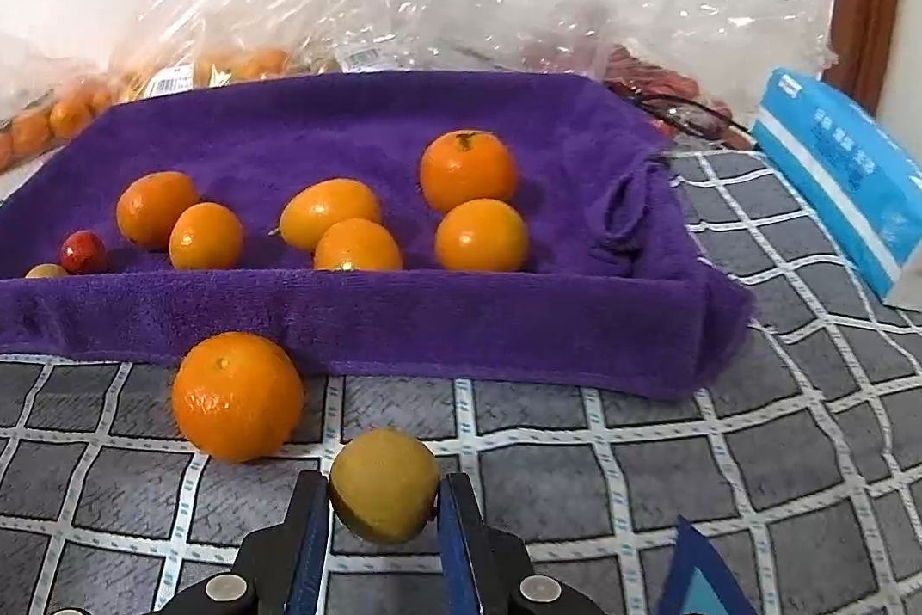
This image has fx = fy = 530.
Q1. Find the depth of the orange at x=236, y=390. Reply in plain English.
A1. The z-distance from the camera to the orange at x=236, y=390 is 14.3 centimetres.

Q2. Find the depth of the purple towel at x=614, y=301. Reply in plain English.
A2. The z-distance from the camera to the purple towel at x=614, y=301 is 14.9 centimetres.

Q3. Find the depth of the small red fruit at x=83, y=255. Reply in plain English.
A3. The z-distance from the camera to the small red fruit at x=83, y=255 is 21.1 centimetres.

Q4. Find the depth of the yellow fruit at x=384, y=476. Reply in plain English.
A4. The z-distance from the camera to the yellow fruit at x=384, y=476 is 11.3 centimetres.

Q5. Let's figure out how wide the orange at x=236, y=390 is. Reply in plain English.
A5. The orange at x=236, y=390 is roughly 3.8 centimetres across.

